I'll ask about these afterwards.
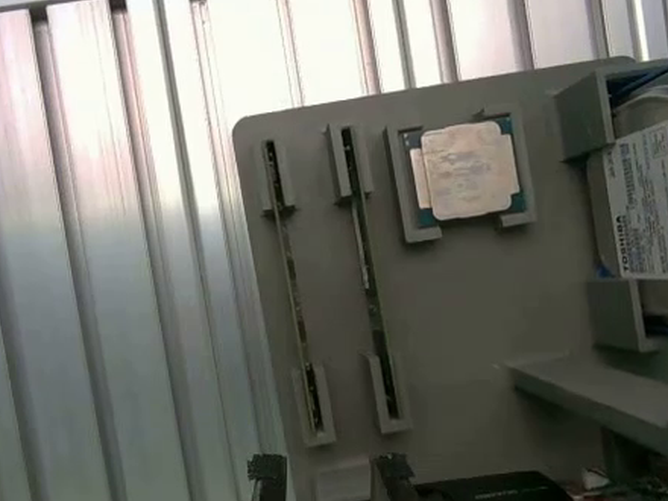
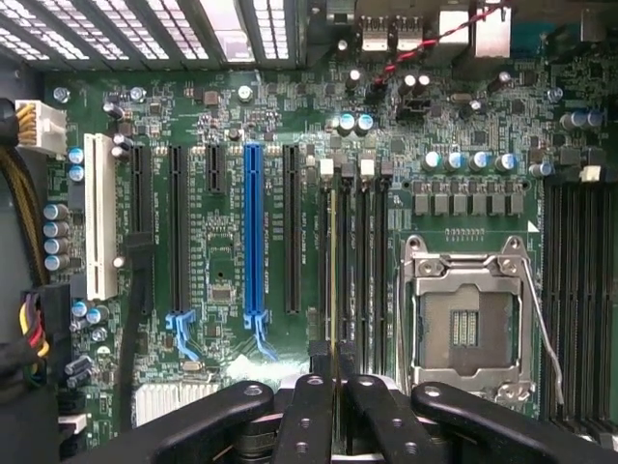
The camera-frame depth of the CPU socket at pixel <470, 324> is 21.0cm.
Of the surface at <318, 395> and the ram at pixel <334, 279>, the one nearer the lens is the surface at <318, 395>.
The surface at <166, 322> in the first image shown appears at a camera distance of 29.3cm.
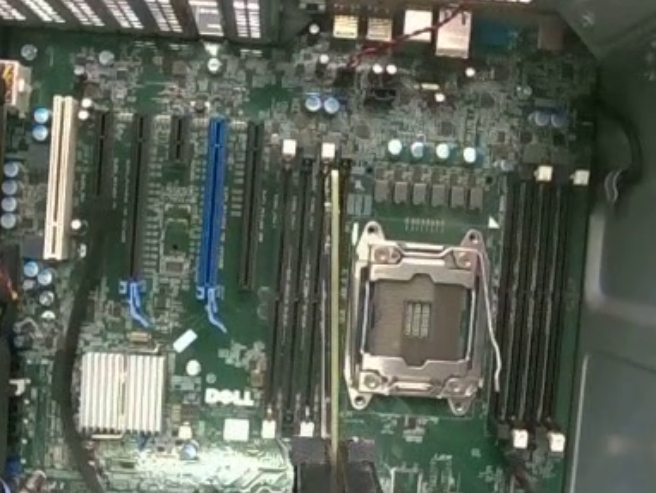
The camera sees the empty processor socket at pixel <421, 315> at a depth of 37.6cm.
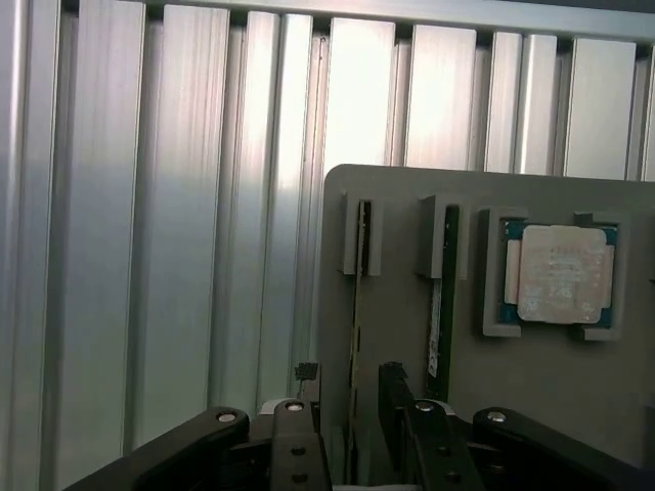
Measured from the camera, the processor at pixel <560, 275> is 17.6cm away.
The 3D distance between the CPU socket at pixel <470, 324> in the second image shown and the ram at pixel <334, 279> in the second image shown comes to 8.1cm.
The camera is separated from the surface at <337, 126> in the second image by 20.9cm.
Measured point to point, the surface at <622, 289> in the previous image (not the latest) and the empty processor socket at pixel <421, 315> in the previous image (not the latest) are 10.3cm apart.
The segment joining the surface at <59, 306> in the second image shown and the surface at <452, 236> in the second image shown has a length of 21.5cm.
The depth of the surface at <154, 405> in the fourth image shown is 19.4cm.
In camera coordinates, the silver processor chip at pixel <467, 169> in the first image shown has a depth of 28.9cm.
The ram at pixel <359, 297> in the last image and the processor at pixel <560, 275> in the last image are 8.9cm apart.
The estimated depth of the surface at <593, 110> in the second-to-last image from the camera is 38.4cm.
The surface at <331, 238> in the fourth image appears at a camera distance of 18.7cm.
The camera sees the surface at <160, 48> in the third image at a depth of 36.4cm.
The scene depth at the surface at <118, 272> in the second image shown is 21.0cm.
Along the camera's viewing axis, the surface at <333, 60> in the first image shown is 30.6cm out.
